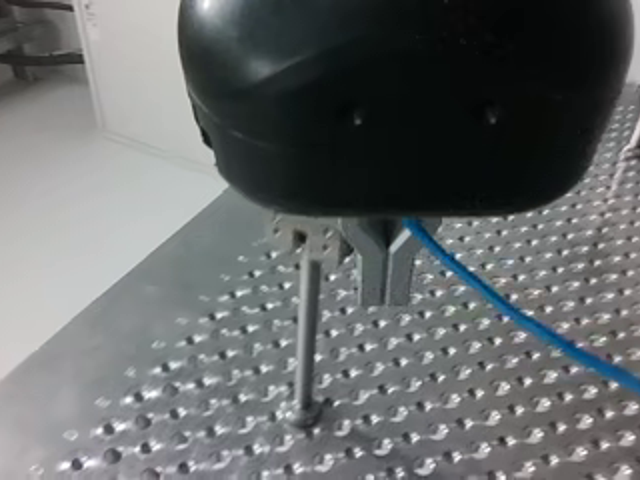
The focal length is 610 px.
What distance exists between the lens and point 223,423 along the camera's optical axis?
0.28 m

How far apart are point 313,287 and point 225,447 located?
9.2 cm

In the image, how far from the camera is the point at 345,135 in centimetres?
8.3

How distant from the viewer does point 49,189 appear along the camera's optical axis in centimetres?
158.8

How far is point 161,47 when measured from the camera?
1.49 meters

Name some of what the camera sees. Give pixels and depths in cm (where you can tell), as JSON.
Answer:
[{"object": "blue cable", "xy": [557, 347]}, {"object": "clip", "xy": [307, 239], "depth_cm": 21.5}, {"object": "thin post", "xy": [307, 331], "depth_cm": 24.6}]

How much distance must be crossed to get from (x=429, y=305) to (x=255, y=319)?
0.328ft

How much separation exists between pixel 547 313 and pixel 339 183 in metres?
0.30

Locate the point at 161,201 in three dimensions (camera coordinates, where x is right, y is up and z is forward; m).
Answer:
(-0.408, 0.100, 1.577)

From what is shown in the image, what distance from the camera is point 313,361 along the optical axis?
26.0cm

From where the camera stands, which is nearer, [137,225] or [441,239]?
[441,239]

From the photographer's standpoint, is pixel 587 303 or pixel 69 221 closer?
pixel 587 303

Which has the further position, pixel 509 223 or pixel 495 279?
pixel 509 223

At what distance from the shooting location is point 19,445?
264 millimetres

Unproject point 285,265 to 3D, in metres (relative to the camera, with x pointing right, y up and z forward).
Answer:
(-0.021, -0.015, 0.368)

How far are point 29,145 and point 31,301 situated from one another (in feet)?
2.05

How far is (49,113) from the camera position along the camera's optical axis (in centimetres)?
187.2

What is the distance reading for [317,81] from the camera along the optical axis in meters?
0.08
